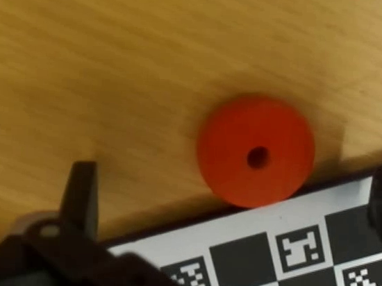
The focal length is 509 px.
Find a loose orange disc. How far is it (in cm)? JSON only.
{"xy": [242, 135], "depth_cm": 15.5}
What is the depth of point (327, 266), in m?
0.17
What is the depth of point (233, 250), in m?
0.17
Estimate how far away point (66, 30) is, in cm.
15.0
